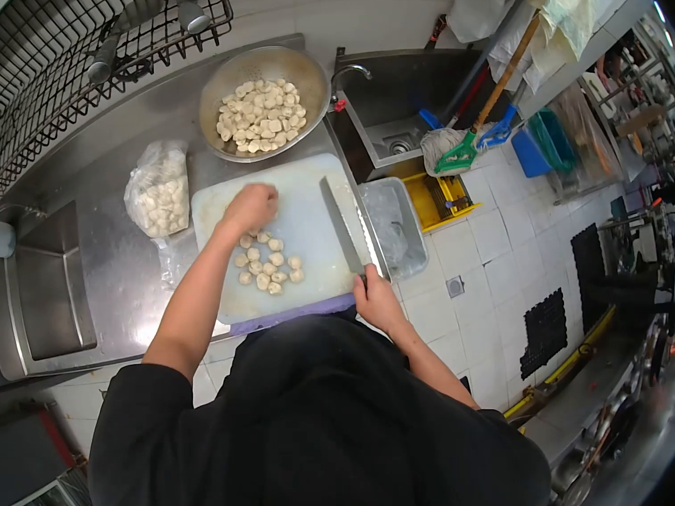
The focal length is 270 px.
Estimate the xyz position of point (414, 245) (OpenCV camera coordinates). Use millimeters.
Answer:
(314, -31, 1088)

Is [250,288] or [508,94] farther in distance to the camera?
[508,94]

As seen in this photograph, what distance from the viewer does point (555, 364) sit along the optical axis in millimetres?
1517

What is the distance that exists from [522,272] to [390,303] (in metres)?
1.660

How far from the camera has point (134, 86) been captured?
464 mm

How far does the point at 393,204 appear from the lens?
1086 millimetres

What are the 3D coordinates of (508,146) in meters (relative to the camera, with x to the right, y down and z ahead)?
(1.359, -0.807, 1.720)

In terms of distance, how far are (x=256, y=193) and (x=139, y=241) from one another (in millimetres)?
416

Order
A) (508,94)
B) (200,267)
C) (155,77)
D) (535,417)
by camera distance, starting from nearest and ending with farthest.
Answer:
(200,267) < (155,77) < (508,94) < (535,417)

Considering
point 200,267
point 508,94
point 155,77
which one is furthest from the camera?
point 508,94

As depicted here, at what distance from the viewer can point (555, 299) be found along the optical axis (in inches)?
63.73

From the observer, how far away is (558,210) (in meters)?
1.664

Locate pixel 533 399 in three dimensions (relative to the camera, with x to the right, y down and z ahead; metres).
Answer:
(1.388, 1.017, 1.332)

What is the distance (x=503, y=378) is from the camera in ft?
4.932

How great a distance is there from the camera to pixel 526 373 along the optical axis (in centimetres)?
153.1

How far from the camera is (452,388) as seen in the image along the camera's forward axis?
419mm

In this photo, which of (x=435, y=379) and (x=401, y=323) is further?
(x=401, y=323)

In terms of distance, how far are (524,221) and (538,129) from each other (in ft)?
2.255

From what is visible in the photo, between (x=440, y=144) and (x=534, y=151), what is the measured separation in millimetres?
1311

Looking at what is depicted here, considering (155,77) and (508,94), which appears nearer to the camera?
(155,77)

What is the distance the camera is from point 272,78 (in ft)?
2.051

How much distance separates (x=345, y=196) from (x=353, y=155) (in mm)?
500

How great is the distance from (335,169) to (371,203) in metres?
0.444
